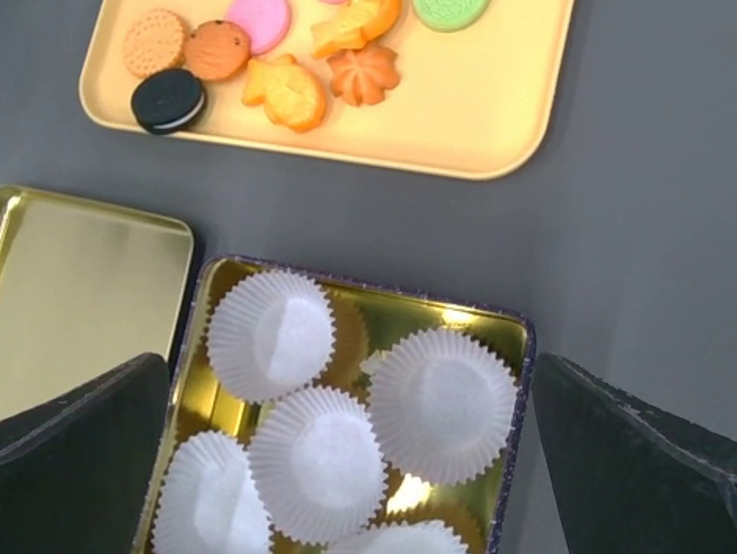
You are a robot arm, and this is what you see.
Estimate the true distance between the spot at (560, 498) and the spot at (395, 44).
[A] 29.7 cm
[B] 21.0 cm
[A]

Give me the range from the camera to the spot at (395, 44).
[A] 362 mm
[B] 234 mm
[A]

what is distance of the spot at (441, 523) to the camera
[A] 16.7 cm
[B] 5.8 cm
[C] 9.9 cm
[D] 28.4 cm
[D]

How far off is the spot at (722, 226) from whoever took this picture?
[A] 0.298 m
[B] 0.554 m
[A]

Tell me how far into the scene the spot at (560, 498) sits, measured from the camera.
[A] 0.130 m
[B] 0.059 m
[A]

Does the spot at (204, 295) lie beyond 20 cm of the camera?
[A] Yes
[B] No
[A]

